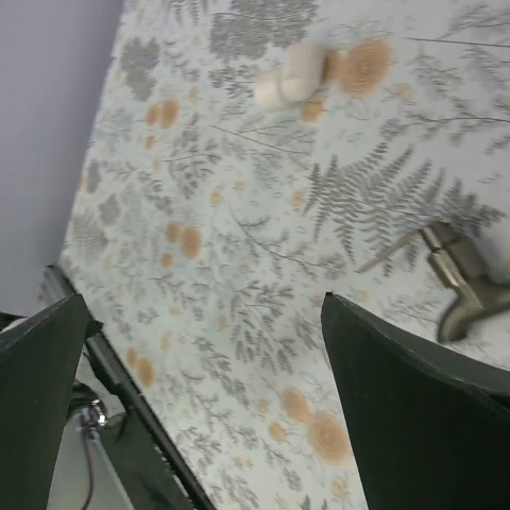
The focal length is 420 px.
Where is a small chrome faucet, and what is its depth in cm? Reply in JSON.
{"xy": [455, 257], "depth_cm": 26.3}
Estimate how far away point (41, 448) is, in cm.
11.0
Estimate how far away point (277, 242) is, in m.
0.407
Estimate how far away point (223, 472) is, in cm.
45.5
